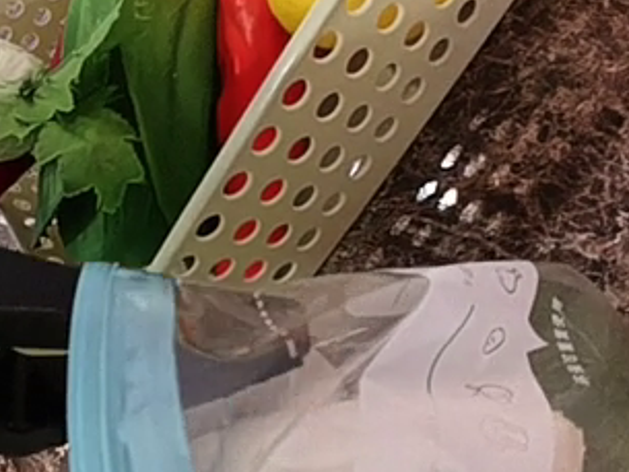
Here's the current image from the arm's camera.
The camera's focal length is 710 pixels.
Question: In this photo, does the point at (508, 58) lie less than 9.5 centimetres from the point the shot was taken from? (Y/N)
Answer: N

Question: Next: the point at (246, 124) or the point at (17, 310), which is closer to the camera?
Answer: The point at (17, 310)

Question: How far is it from the point at (557, 60) over to the point at (359, 66)? Round it. Don't use digits.
Answer: Seven centimetres

Question: What distance separates the point at (215, 283) from the camera? Round it. Don't use digits.
Answer: Twenty-one centimetres

